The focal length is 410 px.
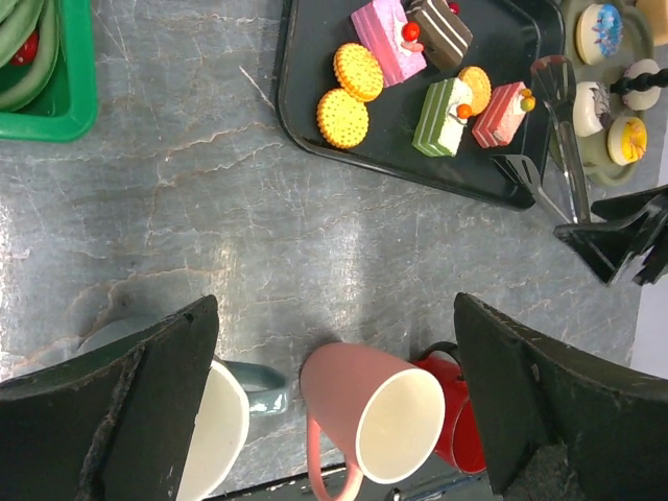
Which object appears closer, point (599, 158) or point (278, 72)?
point (278, 72)

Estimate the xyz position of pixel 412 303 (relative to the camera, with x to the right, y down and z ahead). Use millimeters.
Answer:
(74, 53, 419)

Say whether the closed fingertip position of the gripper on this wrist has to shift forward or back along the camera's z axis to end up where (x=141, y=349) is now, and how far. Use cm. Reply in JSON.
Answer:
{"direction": "back", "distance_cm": 5.4}

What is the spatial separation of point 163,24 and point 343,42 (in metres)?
0.144

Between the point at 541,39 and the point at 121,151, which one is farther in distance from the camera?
the point at 541,39

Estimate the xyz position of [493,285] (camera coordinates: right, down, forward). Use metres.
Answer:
(0.183, 0.040, 0.488)

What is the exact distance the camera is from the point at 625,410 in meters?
0.058

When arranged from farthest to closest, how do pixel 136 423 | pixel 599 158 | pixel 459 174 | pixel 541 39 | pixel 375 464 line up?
pixel 599 158
pixel 541 39
pixel 459 174
pixel 375 464
pixel 136 423

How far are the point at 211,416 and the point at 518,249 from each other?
42.0 centimetres

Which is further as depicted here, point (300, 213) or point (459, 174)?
point (459, 174)

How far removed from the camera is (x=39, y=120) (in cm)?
19.0

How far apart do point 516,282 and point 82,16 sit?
19.41 inches

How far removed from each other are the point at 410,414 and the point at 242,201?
21.2 cm

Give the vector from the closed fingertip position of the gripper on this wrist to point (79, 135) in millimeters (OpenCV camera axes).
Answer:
(-126, -77, 50)

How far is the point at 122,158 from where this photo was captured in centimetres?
26.4

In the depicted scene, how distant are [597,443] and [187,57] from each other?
0.307 metres

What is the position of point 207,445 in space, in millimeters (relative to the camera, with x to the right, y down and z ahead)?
(-71, 103, 215)

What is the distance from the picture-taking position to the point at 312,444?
0.326m

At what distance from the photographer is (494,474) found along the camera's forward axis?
0.110 meters

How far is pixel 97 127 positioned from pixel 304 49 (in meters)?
0.165

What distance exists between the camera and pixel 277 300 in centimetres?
33.5

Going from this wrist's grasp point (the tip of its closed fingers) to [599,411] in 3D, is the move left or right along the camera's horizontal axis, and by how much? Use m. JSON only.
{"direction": "right", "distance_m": 0.043}

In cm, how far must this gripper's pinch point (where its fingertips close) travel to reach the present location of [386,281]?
25.2

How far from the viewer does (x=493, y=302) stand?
0.491 m

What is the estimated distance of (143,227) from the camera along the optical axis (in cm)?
27.5

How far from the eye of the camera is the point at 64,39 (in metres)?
0.194

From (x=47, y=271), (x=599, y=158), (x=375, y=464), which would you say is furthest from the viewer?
(x=599, y=158)
